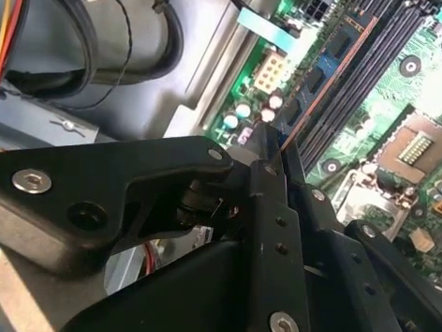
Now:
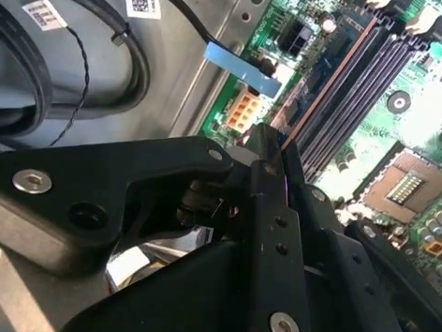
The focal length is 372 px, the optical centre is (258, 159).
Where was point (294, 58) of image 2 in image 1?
[317, 24]
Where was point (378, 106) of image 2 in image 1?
[392, 70]
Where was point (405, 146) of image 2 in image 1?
[415, 108]
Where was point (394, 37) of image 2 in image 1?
[407, 3]
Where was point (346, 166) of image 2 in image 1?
[362, 127]
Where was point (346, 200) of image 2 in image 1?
[360, 161]
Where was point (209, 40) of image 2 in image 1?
[241, 6]
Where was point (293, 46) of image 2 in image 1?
[317, 11]
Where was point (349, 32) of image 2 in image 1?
[366, 0]
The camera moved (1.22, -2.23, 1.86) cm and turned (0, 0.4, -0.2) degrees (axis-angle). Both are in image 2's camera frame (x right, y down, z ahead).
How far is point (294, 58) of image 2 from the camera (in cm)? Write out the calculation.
Same point in image 1: (317, 24)
Lens distortion: small
Without the rotation = (317, 24) rotated by (0, -0.4, 0.2) degrees = (315, 24)
Shift in y = 24 - 58 = -34 px
Pixels from centre = 24 - 159 = -135 px
Depth = (focal length * move down - pixels from centre * move ahead) / shift = (372 * (-2.23) - (-135) * 1.86) / (-34) = (-829.56 - (-251.1)) / (-34) = -578.46 / (-34) = 17.0 cm
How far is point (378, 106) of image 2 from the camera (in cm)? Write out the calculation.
Same point in image 1: (392, 70)
Lens distortion: small
Without the rotation = (392, 70) rotated by (0, -0.4, 0.2) degrees = (389, 71)
Shift in y = 71 - 106 = -35 px
Pixels from centre = 71 - 159 = -88 px
Depth = (focal length * move down - pixels from centre * move ahead) / shift = (372 * (-2.23) - (-88) * 1.86) / (-35) = (-829.56 - (-163.68)) / (-35) = -665.88 / (-35) = 19.0 cm
